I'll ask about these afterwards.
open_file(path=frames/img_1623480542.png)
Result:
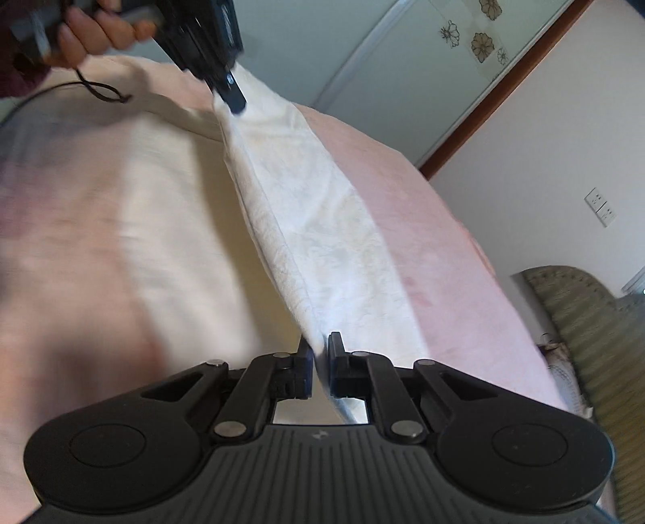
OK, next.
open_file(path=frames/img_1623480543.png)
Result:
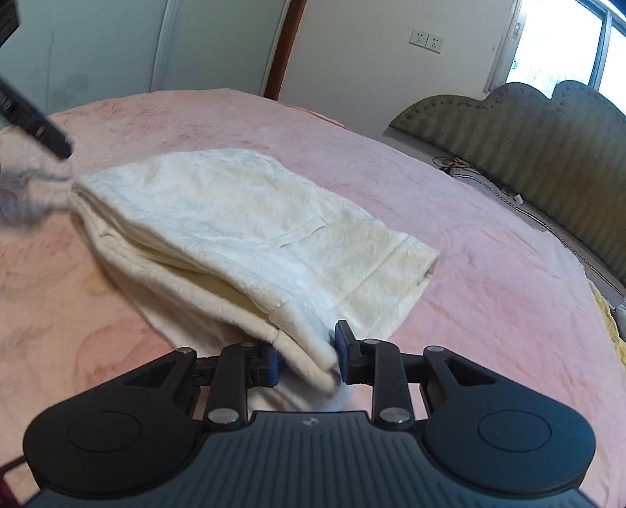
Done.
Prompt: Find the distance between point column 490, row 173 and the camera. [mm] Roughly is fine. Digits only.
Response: 1244

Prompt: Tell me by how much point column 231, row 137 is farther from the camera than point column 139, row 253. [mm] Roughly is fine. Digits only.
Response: 317

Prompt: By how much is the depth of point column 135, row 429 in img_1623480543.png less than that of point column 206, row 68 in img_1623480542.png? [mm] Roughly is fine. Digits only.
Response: 155

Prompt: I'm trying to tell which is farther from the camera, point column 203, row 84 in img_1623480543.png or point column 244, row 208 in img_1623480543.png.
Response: point column 203, row 84 in img_1623480543.png

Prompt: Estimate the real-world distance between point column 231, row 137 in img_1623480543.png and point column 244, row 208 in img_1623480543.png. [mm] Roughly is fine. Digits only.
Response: 322

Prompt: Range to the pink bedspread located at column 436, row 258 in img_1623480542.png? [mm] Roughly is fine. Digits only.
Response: 535

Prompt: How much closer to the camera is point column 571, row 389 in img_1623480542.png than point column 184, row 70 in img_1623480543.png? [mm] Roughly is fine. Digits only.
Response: 237

